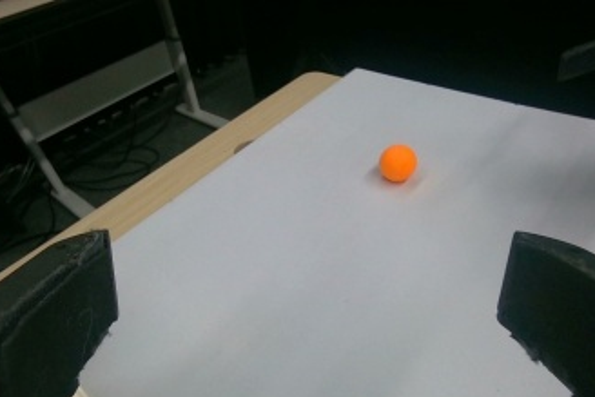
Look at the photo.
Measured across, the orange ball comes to 3.8 cm.
